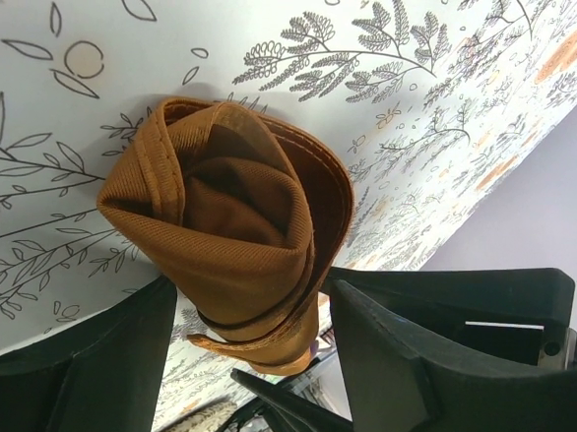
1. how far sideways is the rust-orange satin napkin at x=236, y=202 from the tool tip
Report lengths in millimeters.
left by 3mm
